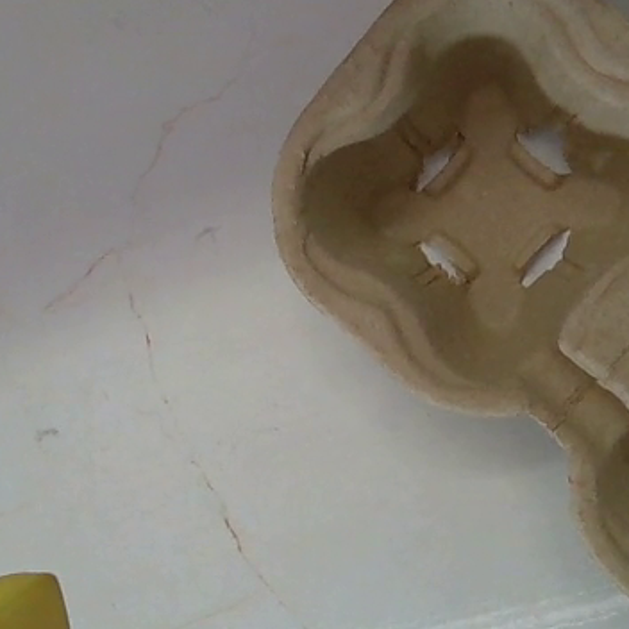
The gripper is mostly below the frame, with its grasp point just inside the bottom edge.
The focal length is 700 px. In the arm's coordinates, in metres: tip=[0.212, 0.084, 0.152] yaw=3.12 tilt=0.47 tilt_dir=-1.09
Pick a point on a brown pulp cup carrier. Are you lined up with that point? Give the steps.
Brown pulp cup carrier: pixel (595, 293)
Spot straight below the gripper: (460, 440)
Offset right in the image ≈ 0.037 m
Offset up in the image ≈ 0.047 m
Image right, in the arm's axes = (cos(yaw), sin(yaw)) = (cos(3.12), sin(3.12)) = (-1.000, 0.022)
Image up, in the arm's axes = (-sin(yaw), cos(yaw)) = (-0.022, -1.000)
Move = offset right × image right + offset up × image up = 0.037 × (-1.000, 0.022) + 0.047 × (-0.022, -1.000) = (-0.038, -0.046) m
New position = tip + move = (0.212, 0.084) + (-0.038, -0.046) = (0.174, 0.038) m
Length of the move = √((-0.038)² + (-0.046)²) = 0.060 m
Lined up (within 0.02 m)? 0.060 ≥ 0.02, so no
